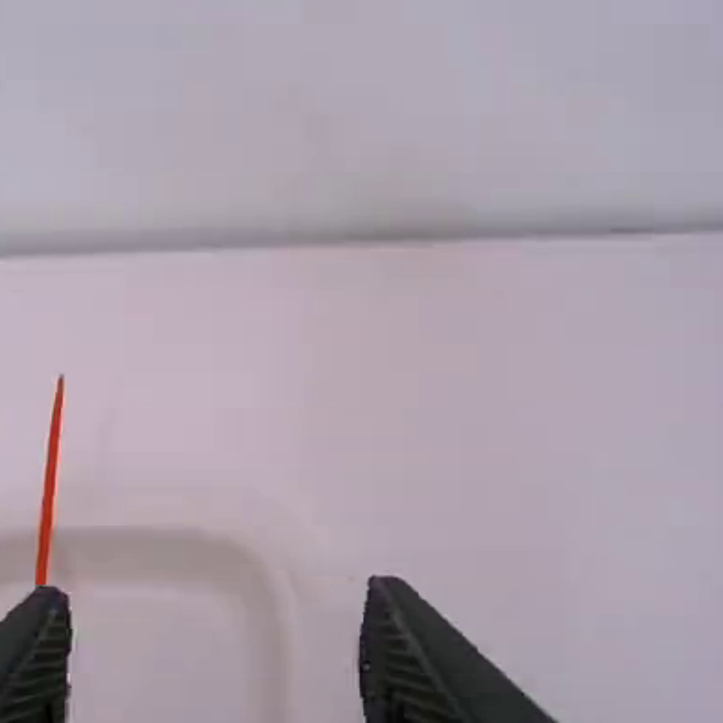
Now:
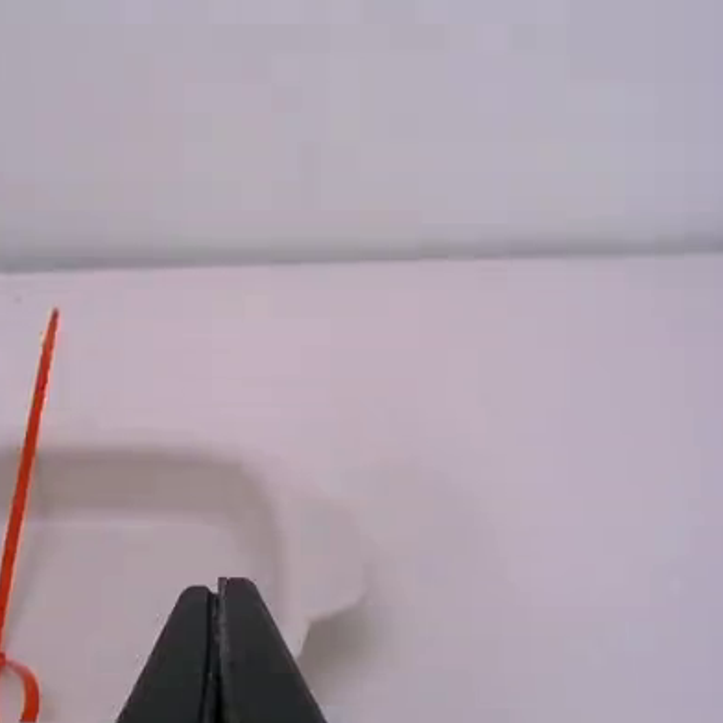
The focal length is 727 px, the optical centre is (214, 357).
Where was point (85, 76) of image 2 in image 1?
[74, 63]
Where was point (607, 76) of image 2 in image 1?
[650, 53]
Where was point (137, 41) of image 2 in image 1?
[130, 26]
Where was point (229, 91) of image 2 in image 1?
[233, 75]
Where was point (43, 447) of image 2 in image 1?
[57, 528]
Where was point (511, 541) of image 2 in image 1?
[499, 610]
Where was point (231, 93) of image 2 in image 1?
[235, 77]
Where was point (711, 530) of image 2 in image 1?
[687, 596]
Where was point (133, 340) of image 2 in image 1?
[138, 355]
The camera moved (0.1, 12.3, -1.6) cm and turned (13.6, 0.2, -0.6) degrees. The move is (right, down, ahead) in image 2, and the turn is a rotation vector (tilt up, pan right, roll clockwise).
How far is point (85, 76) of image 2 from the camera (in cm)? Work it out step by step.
In image 1: (74, 63)
Lens distortion: small
Without the rotation = (74, 63) rotated by (-13.6, -0.2, 0.6) degrees = (82, 248)
Disparity in y = 248 - 76 = 172 px
Pixels from centre = 248 - 357 = -109 px
Depth = (focal length × move down - pixels from centre × move ahead) / disparity = (727 × 12.3 - (-109) × (-1.6)) / 172 = (8942.1 - 174.4) / 172 = 8767.7 / 172 = 51.0 cm
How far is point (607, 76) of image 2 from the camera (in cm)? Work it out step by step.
In image 1: (650, 53)
Lens distortion: small
Without the rotation = (650, 53) rotated by (-13.6, -0.2, 0.6) degrees = (620, 245)
Disparity in y = 245 - 76 = 169 px
Pixels from centre = 245 - 357 = -112 px
Depth = (focal length × move down - pixels from centre × move ahead) / disparity = (727 × 12.3 - (-112) × (-1.6)) / 169 = (8942.1 - 179.2) / 169 = 8762.9 / 169 = 51.9 cm
